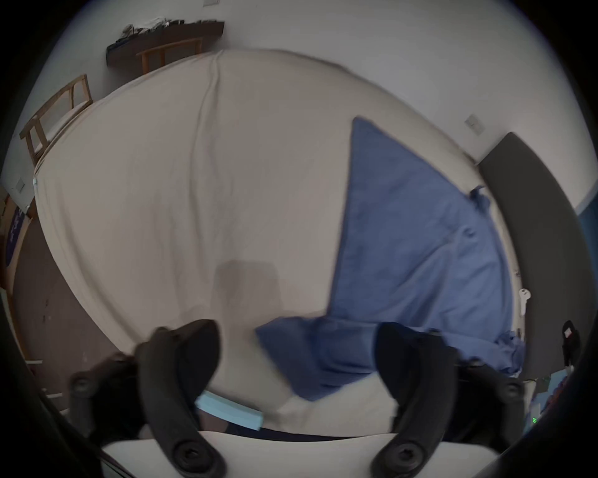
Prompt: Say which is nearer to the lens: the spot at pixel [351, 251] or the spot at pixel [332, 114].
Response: The spot at pixel [351, 251]

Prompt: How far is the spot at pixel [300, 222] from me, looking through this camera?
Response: About 6.5 inches

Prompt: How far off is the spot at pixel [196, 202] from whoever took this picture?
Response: About 5.6 inches

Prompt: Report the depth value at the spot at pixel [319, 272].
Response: About 5.9 inches

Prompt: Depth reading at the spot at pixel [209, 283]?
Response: About 4.7 inches

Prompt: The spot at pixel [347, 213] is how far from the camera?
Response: About 7.4 inches

